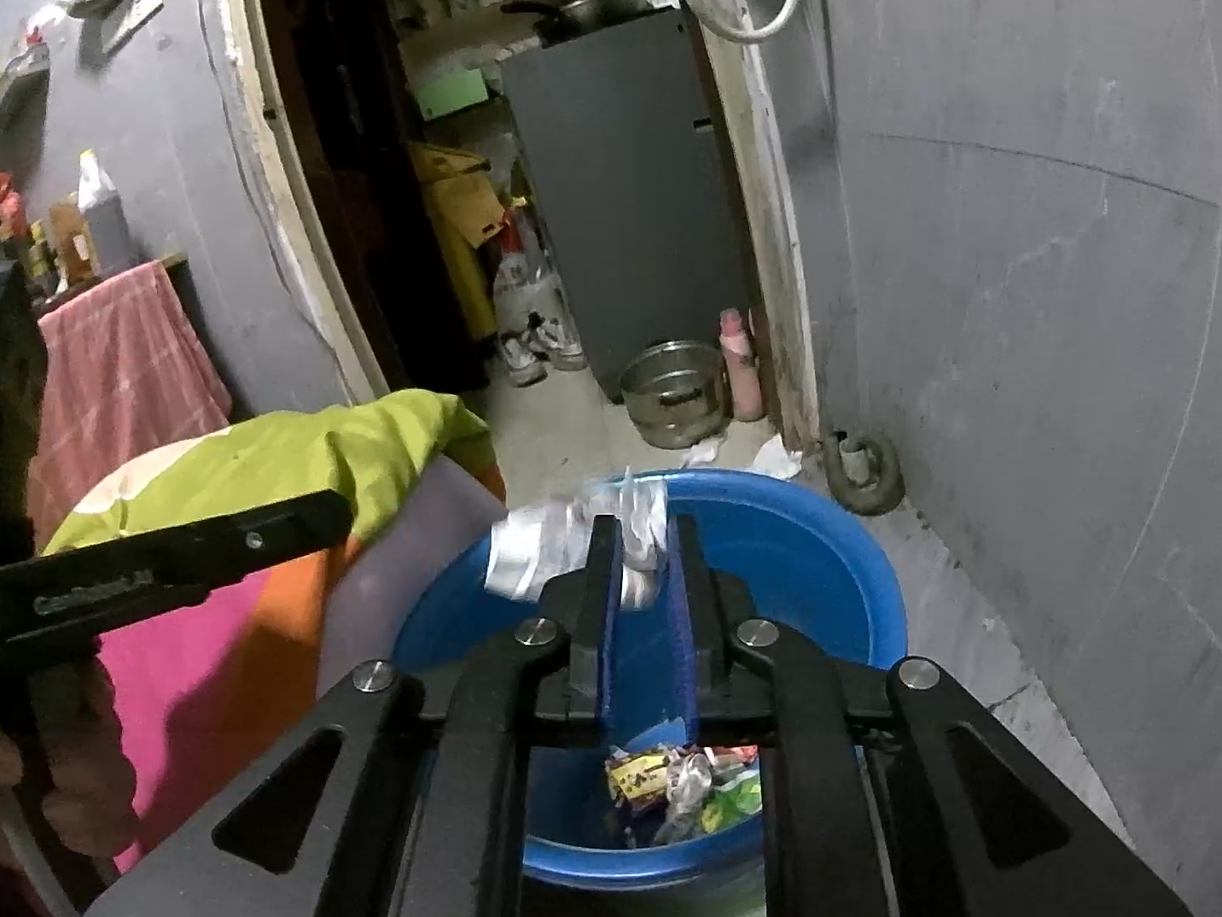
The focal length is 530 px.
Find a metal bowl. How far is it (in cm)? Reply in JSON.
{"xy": [675, 389], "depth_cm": 105.4}
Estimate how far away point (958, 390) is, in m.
0.569
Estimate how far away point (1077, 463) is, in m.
0.366
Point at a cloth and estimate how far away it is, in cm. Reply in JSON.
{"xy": [248, 678], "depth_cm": 14.6}
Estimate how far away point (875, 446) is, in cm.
82.2
